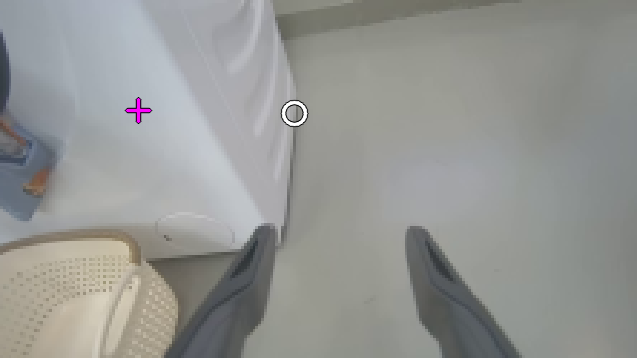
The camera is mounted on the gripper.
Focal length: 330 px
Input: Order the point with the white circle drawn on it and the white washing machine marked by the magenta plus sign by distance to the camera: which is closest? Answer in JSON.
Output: {"result": "white washing machine marked by the magenta plus sign"}
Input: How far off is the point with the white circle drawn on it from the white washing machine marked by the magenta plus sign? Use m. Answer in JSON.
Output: {"result_m": 0.439}
